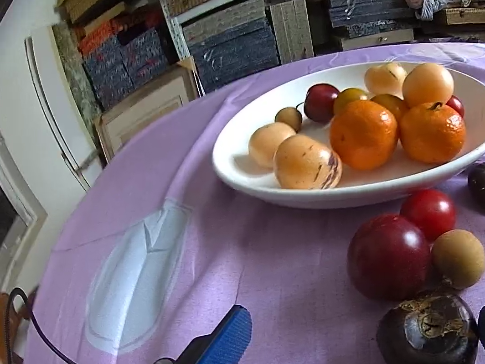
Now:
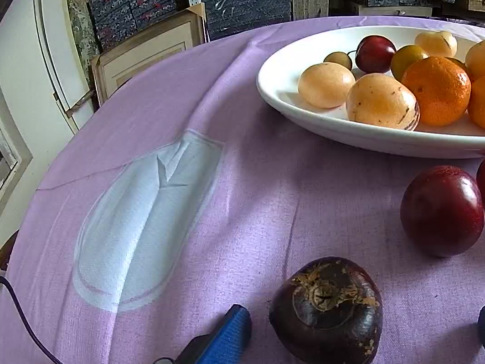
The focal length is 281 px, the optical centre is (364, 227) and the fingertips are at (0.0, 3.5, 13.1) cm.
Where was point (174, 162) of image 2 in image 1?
[157, 229]
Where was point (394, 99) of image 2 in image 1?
[304, 160]
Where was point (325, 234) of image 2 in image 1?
[263, 289]
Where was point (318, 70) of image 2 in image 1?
[260, 134]
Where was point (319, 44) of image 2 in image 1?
[271, 101]
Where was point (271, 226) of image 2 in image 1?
[223, 283]
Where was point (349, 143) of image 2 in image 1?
[283, 204]
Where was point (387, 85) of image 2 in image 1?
[299, 147]
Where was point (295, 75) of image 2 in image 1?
[252, 136]
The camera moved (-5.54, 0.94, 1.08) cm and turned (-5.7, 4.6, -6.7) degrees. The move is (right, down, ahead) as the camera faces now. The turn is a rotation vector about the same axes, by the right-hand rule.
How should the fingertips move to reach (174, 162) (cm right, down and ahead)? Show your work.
Same point in image 1: (157, 229)
Lens distortion: too large to triangulate
Depth ≈ 17.7 cm
Right of the camera ≈ -14.8 cm
Down from the camera ≈ -5.0 cm
Offset = (right, down, depth) - fingertips = (-14.8, -5.0, 17.7) - (0.0, 3.5, 13.1) = (-14.8, -8.5, 4.6) cm
If I closed now, would that point be between the fingertips? no
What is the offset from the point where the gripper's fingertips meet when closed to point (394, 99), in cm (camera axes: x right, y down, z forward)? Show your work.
Same point in image 1: (304, 160)
Lens distortion: significant, but it mostly cancels in the depth
Without the rotation = (304, 160) rotated by (5.7, -4.6, 6.7) degrees = (288, 120)
Shift in x = 288 - 394 = -106 px
Pixels from centre = 288 - 364 = -76 px
Depth = (focal length · move right - pixels from centre · move ahead) / shift = (281 · (-5.54) - (-76) · 1.08) / (-106) = (-1556.74 - (-82.08)) / (-106) = -1474.66 / (-106) = 13.9 cm
Right of the camera ≈ 1.6 cm
Down from the camera ≈ -6.9 cm
Offset = (right, down, depth) - fingertips = (1.6, -6.9, 13.9) - (0.0, 3.5, 13.1) = (1.6, -10.4, 0.8) cm
If I closed now, would that point be between the fingertips? no
